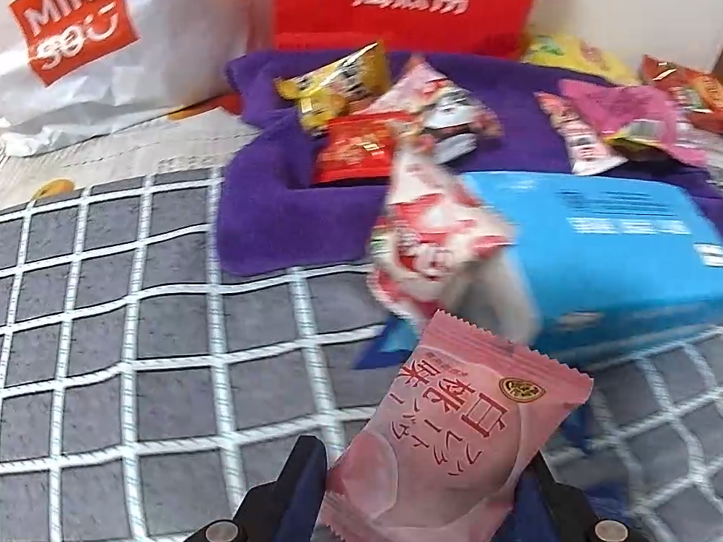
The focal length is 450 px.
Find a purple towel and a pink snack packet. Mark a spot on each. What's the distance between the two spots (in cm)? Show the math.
Purple towel: at (275, 221), depth ≈ 19.5 cm
Pink snack packet: at (420, 492), depth ≈ 9.9 cm
Gap in the image plane ≈ 11.0 cm
Depth gap = 19.5 − 9.9 = 9.6 cm
Straight-line distance = √(gap in the image plane² + depth gap²) = √(11.0² + 9.6²) = 14.6 cm
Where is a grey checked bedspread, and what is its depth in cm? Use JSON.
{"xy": [83, 385], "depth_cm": 16.0}
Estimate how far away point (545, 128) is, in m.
0.34
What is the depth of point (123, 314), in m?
0.18
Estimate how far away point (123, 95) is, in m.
0.25
